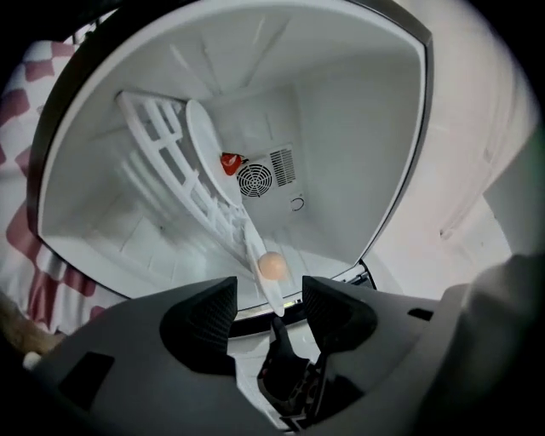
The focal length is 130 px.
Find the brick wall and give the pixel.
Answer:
Not found
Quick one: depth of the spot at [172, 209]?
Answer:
About 27 centimetres
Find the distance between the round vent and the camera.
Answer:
About 27 centimetres
